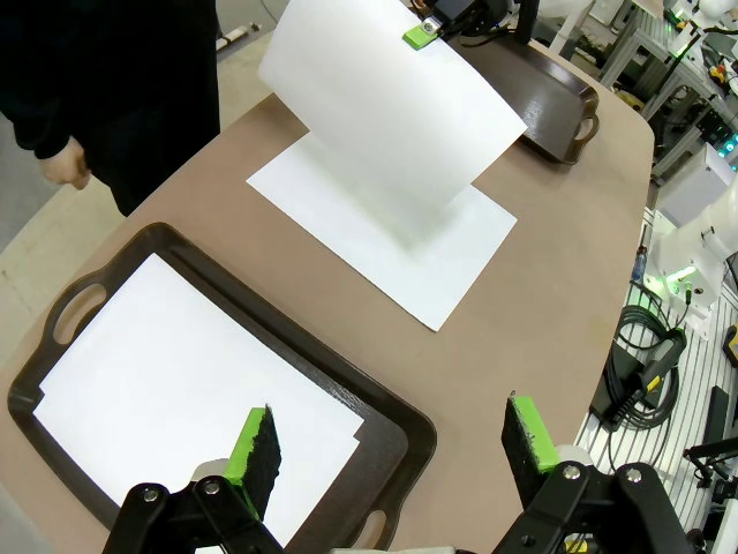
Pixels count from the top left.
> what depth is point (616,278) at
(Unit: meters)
0.56 meters
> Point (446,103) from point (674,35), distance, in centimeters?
242 centimeters
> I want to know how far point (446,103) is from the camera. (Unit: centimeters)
36 centimeters
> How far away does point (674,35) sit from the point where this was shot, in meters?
1.57 meters
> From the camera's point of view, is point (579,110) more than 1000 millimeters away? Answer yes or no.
no
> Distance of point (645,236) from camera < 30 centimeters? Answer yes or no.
no
